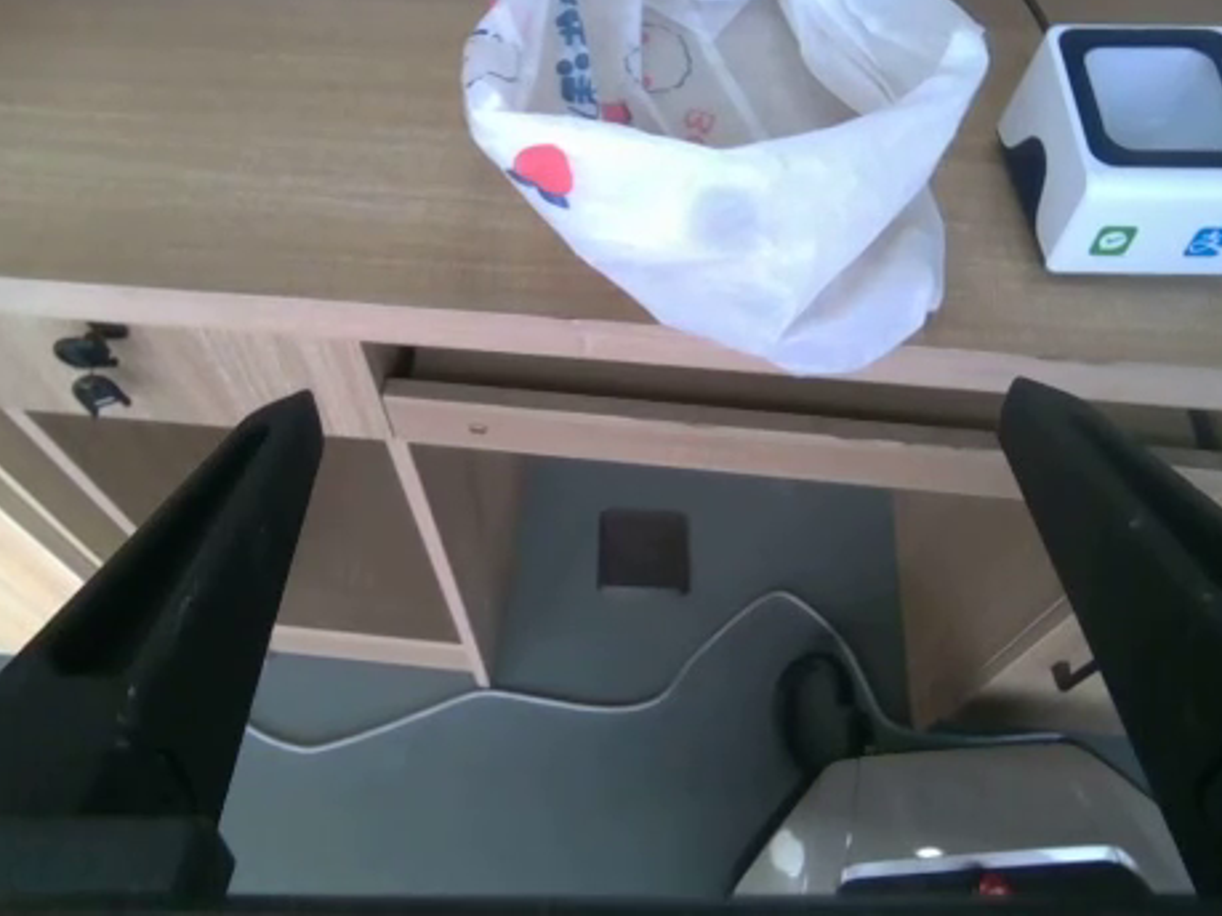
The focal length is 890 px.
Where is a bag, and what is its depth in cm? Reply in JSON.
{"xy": [733, 118], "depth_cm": 51.2}
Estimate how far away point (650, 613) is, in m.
1.109
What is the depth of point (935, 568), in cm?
99.6
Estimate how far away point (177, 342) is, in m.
0.500
